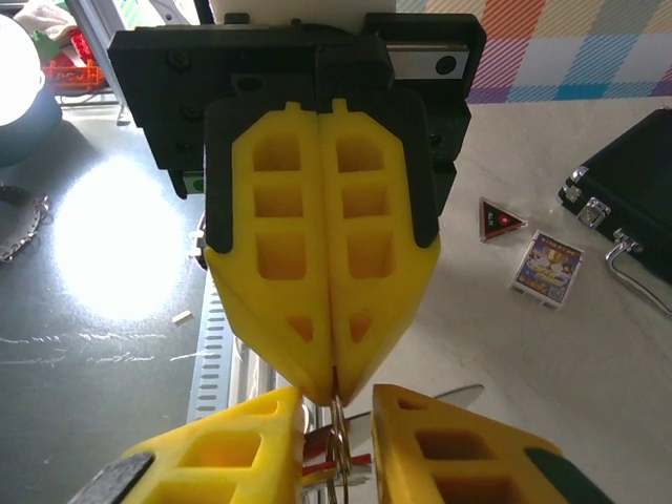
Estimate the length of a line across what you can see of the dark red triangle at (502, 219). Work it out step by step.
True size ≈ 5.6 cm
Edge pixels: (480, 219), (523, 219)
Size in the image = 523 − 480 = 43 px
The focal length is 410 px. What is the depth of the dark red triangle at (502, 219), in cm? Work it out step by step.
Depth = focal length × true size / size in the image = 410 × 5.6 / 43 = 53.4 cm
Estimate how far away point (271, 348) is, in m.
0.086
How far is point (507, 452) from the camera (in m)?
0.062
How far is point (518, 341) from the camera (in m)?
0.452
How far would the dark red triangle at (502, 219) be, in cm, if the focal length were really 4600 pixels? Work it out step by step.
Depth = focal length × true size / size in the image = 4600 × 5.6 / 43 = 599.1 cm
